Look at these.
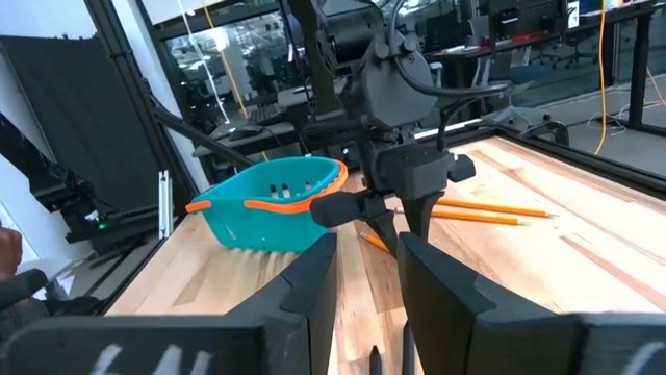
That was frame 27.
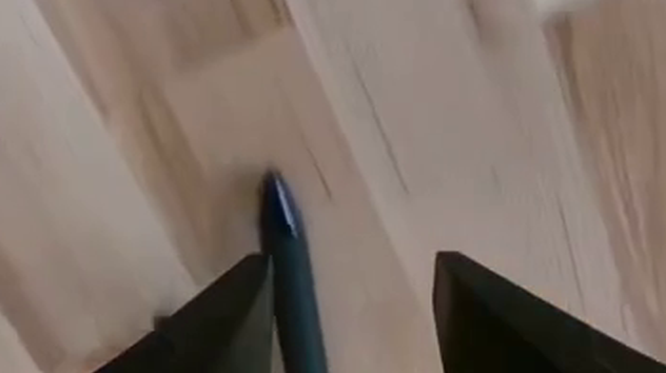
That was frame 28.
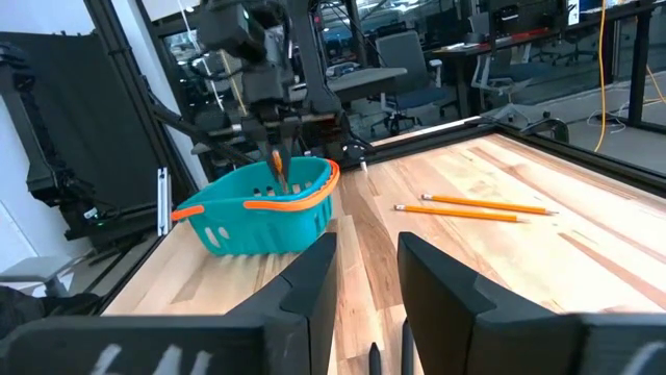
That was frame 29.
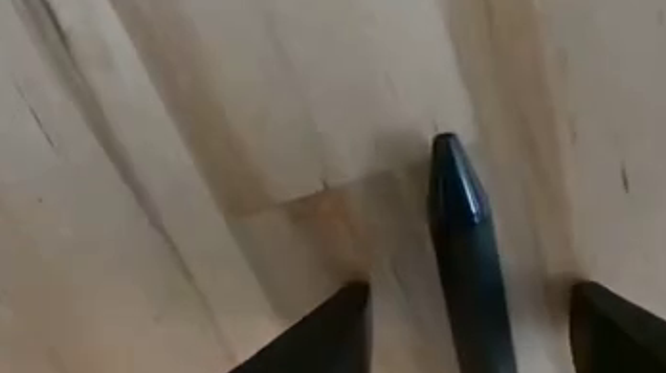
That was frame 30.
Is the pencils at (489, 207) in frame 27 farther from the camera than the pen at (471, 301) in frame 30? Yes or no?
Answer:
yes
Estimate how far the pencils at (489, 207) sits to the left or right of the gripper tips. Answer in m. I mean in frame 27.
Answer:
right 0.208 metres
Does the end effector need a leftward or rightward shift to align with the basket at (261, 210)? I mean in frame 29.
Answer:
left
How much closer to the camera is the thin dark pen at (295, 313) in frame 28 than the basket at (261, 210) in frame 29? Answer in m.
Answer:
0.317 metres
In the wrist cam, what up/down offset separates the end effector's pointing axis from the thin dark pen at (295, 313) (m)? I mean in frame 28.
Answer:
down 0.022 metres
